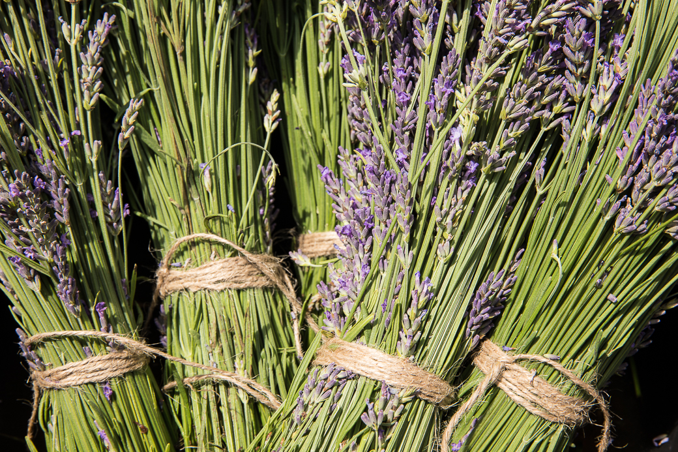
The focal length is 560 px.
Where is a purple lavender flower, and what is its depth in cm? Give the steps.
Location: (490, 301)
Endpoints: (471, 346), (521, 250)
Size in the image = √((521 − 471)² + (346 − 250)²) = 108 px
Physical size ≈ 5.7 cm
Depth = focal length × physical size / size in the image = 560 × 5.7 / 108 = 29.6 cm
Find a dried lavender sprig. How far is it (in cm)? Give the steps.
Location: (94, 62)
Endpoints: (85, 109), (104, 13)
Size in the image = √((104 − 85)² + (109 − 13)²) = 98 px
Physical size ≈ 5.2 cm
Depth = focal length × physical size / size in the image = 560 × 5.2 / 98 = 29.7 cm
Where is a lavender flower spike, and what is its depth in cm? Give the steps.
Location: (129, 122)
Endpoints: (119, 149), (137, 99)
Size in the image = √((137 − 119)² + (149 − 99)²) = 53 px
Physical size ≈ 2.9 cm
Depth = focal length × physical size / size in the image = 560 × 2.9 / 53 = 30.6 cm
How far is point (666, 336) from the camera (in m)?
0.425
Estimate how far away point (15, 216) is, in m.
0.289
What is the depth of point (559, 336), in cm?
30.1
